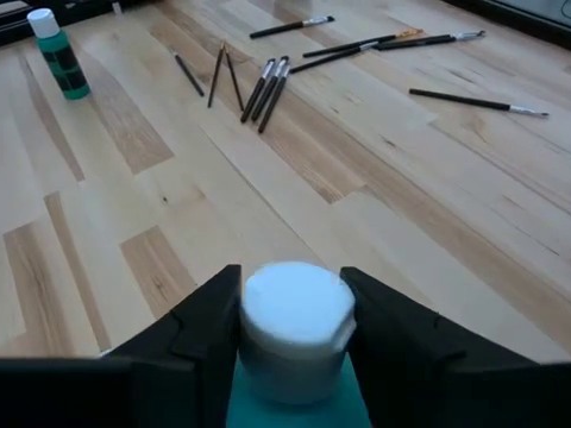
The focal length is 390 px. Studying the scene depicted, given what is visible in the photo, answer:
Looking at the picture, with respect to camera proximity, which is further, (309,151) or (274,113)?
(274,113)

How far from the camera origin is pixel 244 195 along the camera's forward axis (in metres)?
0.37

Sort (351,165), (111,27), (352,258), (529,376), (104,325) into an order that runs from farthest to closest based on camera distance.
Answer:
(111,27), (351,165), (352,258), (104,325), (529,376)

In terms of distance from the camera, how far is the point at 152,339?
63 millimetres

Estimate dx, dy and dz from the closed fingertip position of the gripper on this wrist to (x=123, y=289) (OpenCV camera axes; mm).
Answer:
(-133, 42, 193)

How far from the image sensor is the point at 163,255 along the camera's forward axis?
323 millimetres

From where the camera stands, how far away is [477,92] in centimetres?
46.2

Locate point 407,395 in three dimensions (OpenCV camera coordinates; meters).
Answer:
(0.021, 0.032, 0.069)

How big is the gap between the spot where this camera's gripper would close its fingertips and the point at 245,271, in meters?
0.21

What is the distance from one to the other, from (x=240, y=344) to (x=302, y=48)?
20.36 inches

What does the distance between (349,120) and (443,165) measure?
11.0 centimetres

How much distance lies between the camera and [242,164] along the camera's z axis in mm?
392

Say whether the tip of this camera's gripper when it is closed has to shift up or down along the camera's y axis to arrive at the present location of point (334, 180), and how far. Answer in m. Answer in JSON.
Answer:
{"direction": "up", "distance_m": 0.051}

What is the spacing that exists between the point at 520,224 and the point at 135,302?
0.33m

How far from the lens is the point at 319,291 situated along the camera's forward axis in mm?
90

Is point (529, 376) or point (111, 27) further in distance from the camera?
point (111, 27)

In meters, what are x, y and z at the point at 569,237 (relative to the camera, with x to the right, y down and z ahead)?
(0.230, 0.019, 0.332)

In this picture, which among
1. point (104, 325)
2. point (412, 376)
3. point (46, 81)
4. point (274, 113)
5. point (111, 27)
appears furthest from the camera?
point (111, 27)

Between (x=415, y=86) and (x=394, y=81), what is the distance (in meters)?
0.03

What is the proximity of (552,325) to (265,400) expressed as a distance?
0.27m

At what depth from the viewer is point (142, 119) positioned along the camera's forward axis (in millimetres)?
443

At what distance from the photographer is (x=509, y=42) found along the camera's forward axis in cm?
53.1

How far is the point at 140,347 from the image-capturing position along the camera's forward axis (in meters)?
0.06

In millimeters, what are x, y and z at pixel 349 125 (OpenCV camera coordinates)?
(68, -96, 429)

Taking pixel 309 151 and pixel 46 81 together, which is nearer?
pixel 309 151

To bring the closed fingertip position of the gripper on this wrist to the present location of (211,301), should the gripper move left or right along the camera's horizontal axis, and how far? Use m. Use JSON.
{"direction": "left", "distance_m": 0.017}

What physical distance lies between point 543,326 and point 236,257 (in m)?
0.23
